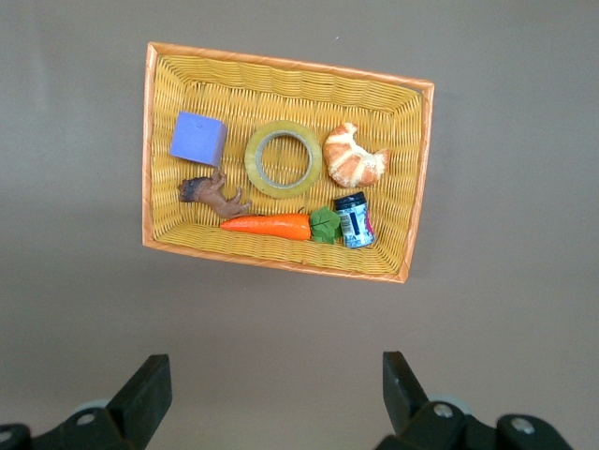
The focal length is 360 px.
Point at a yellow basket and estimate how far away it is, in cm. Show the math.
Position in the image: (248, 91)
Endpoints: (143, 145), (424, 183)
Span in pixels = sqrt((424 - 143)^2 + (183 - 145)^2) = 284 px
Real span ≈ 39.3 cm
Depth = focal length * real span / span in pixels = 360 * 39.3 / 284 = 49.8 cm
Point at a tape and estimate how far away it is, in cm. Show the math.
Position in the image: (277, 128)
Endpoints: (283, 120), (283, 198)
Span in pixels = 198 - 120 = 78 px
Real span ≈ 11.5 cm
Depth = focal length * real span / span in pixels = 360 * 11.5 / 78 = 53.1 cm
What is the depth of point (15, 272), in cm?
58.8
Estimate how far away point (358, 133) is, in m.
0.554
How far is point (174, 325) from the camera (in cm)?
60.1
